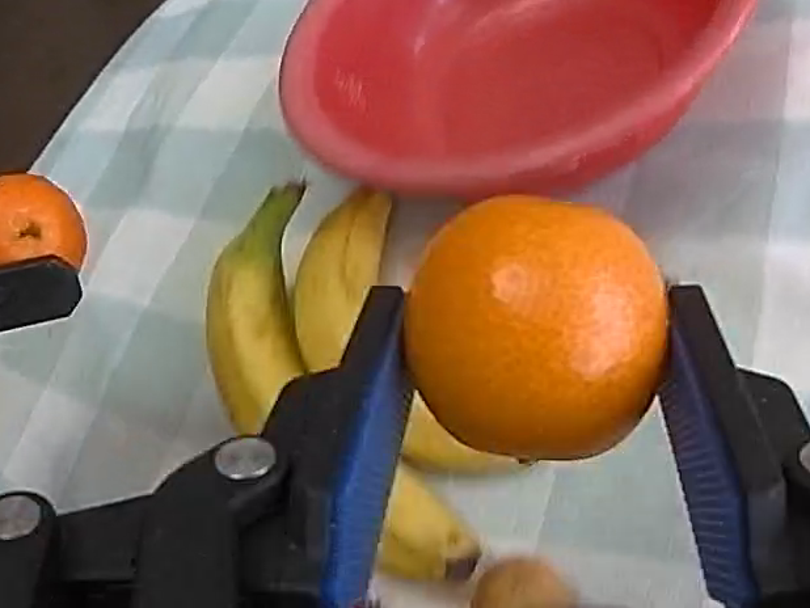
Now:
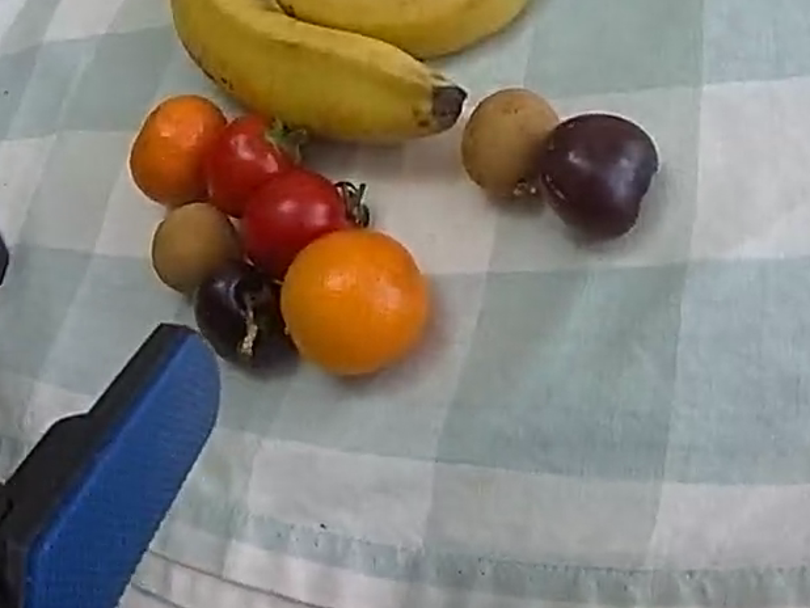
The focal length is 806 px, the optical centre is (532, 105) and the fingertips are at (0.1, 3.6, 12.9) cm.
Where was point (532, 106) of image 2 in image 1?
[540, 584]
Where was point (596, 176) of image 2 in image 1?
out of view
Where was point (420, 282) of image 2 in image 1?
out of view
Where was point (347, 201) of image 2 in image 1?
out of view
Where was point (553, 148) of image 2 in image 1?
out of view
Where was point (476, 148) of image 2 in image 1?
out of view
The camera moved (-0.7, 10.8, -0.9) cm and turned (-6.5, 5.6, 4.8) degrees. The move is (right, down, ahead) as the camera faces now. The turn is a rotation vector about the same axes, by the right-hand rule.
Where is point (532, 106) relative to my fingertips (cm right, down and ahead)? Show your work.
In image 1: (540, 584)
Lens distortion: too large to triangulate
Depth ~ 21.1 cm
Right of the camera = (x - centre x) * depth / focal length = (532 - 532) * 21.1 / 806 = 0.0 cm
Down from the camera = (y - centre y) * depth / focal length = (106 - 105) * 21.1 / 806 = 0.0 cm
Offset = (right, down, depth) - fingertips = (0.0, 0.0, 21.1) - (0.1, 3.6, 12.9) = (-0.1, -3.6, 8.2) cm
Between the fingers? no
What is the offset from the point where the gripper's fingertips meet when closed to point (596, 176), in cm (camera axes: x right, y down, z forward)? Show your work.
In image 1: out of view, so can't triangulate
Depth ~ 19.1 cm
Right of the camera = (x - centre x) * depth / focal length = (596 - 532) * 19.1 / 806 = 1.5 cm
Down from the camera = (y - centre y) * depth / focal length = (176 - 105) * 19.1 / 806 = 1.7 cm
Offset = (right, down, depth) - fingertips = (1.5, 1.7, 19.1) - (0.1, 3.6, 12.9) = (1.4, -1.9, 6.2) cm
Between the fingers? no
